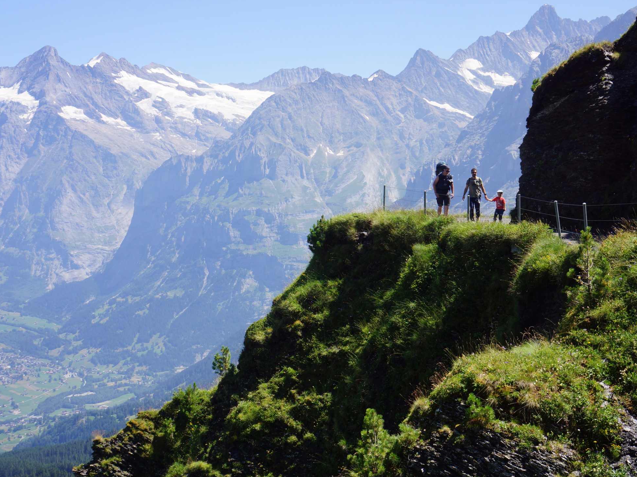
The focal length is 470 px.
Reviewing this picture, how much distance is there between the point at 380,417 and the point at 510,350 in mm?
3452

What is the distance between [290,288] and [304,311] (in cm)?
232

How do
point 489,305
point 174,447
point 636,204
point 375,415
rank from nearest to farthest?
point 375,415
point 489,305
point 636,204
point 174,447

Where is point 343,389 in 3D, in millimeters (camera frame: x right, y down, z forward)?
(865, 5127, 15927)

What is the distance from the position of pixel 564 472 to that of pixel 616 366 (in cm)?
254

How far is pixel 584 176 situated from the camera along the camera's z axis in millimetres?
19446

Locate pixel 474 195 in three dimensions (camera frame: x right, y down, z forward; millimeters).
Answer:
(6740, -1827, 20459)

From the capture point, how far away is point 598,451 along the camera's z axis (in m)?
7.70

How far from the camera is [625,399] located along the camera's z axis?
836cm

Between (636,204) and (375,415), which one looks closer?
(375,415)

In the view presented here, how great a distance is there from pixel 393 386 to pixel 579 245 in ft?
21.7

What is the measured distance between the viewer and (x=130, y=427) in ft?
68.4

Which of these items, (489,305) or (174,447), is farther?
(174,447)

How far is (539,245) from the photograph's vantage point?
13.4 metres

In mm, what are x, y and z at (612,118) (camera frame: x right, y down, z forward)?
(11987, -4871, 19329)

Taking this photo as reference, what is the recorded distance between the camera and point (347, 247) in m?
21.2

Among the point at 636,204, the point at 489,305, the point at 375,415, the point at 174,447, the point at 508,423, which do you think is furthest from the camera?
the point at 174,447

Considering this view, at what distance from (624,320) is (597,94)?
14146mm

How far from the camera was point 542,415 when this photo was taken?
8235 millimetres

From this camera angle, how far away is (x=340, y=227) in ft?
72.3

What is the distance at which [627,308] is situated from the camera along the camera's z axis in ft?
32.4

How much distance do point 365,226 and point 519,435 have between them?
14.1 metres
